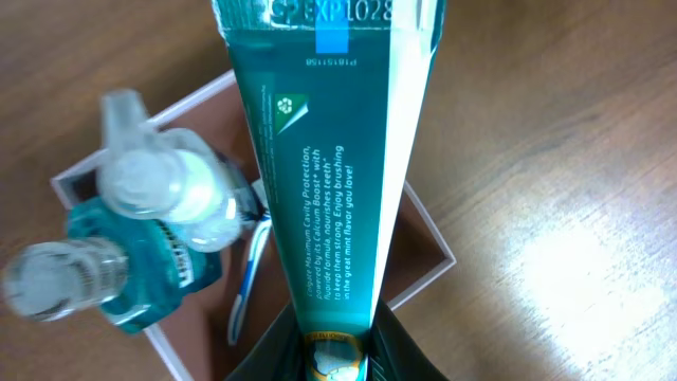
Pixel (353, 309) has a depth from the camera of 6.8 cm.
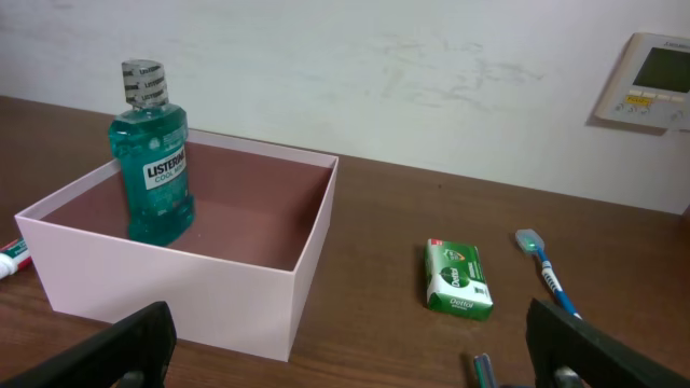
Pixel (376, 351) has a depth from the camera of 28.3 cm.
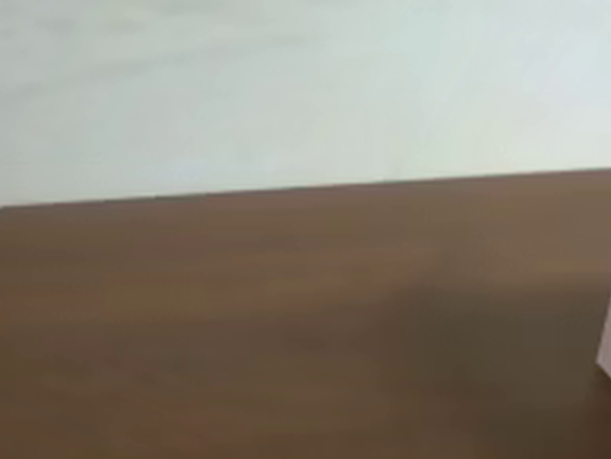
Pixel (333, 55) has a depth from the camera of 63.3 cm.
